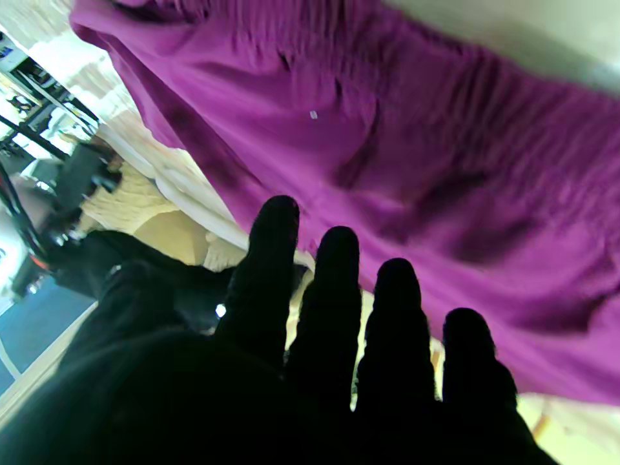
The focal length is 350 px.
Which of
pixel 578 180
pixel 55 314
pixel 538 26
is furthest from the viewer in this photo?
pixel 55 314

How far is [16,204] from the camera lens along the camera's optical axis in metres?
0.20

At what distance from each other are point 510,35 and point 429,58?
25 millimetres

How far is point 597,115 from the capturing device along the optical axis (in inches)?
3.88

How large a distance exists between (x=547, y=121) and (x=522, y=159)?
1.5cm

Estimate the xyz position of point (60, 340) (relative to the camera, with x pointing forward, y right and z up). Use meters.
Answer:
(0.776, -0.563, -0.243)

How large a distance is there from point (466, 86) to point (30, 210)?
0.808 ft

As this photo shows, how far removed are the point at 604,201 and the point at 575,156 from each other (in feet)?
0.06

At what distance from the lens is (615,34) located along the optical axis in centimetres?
8.1

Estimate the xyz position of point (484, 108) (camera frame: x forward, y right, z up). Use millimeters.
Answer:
(116, 57, 41)

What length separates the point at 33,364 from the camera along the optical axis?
0.76 meters

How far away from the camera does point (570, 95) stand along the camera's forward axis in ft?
0.32

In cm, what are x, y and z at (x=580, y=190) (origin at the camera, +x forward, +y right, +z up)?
(11.6, 8.8, 1.3)

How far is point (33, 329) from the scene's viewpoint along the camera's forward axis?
80.7cm

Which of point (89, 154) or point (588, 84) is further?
point (89, 154)

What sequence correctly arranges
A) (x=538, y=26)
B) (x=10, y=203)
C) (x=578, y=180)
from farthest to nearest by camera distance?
1. (x=10, y=203)
2. (x=578, y=180)
3. (x=538, y=26)

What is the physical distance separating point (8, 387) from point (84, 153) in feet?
2.68

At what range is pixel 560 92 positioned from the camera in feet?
0.33

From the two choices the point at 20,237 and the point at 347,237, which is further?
the point at 20,237

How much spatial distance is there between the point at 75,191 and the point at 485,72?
0.24m

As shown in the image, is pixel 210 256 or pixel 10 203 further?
pixel 210 256

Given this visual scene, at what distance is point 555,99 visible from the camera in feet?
0.33

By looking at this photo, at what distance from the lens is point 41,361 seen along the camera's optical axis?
0.76 m
